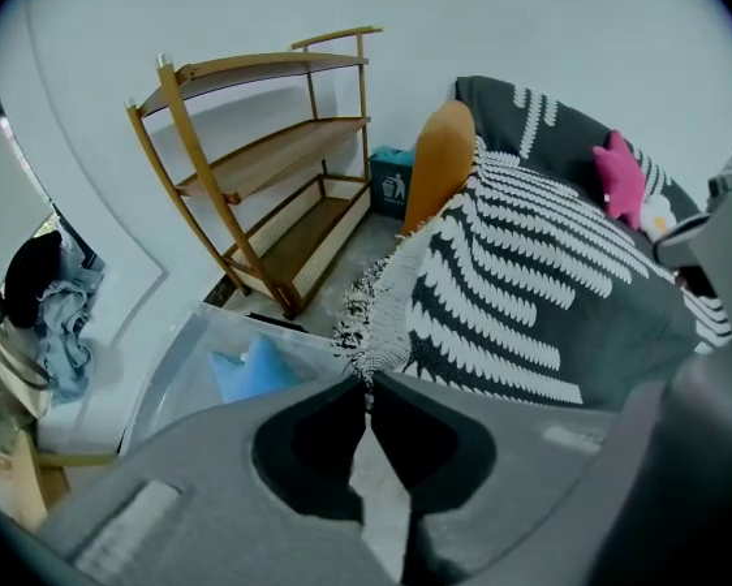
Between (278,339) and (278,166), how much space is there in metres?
0.384

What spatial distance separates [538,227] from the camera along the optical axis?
12.78 inches

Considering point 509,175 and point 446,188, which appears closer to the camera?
point 446,188

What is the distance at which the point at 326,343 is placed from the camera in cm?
33.7

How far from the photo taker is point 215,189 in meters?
0.278

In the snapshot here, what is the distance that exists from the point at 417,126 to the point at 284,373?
0.973m

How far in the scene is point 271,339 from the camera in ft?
1.157

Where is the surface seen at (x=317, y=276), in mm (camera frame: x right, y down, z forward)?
(-174, -57, 689)

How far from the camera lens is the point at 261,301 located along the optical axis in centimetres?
72.3

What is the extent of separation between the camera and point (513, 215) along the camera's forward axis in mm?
346

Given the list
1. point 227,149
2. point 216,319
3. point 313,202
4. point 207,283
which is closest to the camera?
point 216,319

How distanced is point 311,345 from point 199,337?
15.72 inches

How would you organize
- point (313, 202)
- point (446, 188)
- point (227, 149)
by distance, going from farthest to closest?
point (313, 202), point (227, 149), point (446, 188)

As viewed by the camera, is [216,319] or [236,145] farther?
[236,145]

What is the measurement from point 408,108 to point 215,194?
78.3 cm

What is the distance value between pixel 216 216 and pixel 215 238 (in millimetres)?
80

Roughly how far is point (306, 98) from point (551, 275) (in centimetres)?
112.3

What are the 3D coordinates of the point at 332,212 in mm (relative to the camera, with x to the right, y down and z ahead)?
(-174, -412, 956)

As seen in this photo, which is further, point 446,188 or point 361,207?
point 361,207

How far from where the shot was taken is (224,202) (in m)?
0.303

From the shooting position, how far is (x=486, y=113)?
0.480 metres

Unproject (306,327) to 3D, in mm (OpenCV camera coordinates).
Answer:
(-203, 120, 663)

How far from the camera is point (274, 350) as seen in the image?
0.363 metres
